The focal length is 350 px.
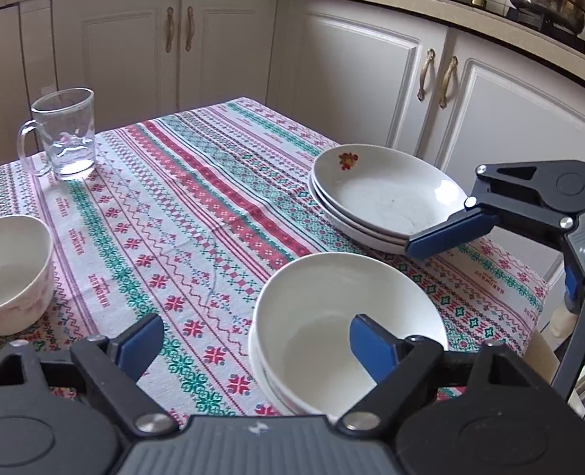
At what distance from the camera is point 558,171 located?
161 mm

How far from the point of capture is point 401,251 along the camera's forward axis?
317 millimetres

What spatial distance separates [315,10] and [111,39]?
0.63m

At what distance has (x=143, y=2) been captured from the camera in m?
0.76

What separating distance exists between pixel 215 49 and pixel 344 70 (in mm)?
423

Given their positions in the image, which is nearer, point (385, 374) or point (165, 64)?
point (385, 374)

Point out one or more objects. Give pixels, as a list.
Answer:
- glass mug (66, 136)

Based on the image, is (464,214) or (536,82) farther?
(536,82)

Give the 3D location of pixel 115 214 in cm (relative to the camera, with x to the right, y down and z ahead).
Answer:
(-18.5, -2.5, 33.8)

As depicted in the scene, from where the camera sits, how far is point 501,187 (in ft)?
0.61

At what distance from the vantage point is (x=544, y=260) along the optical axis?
761mm

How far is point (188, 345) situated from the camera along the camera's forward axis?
241 millimetres

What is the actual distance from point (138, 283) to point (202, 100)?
38.85 inches

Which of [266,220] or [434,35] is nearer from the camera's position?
[266,220]

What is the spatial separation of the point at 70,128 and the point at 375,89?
844 millimetres

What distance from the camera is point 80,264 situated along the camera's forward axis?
277mm

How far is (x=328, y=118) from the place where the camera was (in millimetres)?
1122

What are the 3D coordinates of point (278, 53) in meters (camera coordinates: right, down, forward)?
(-0.040, -0.667, 1.156)
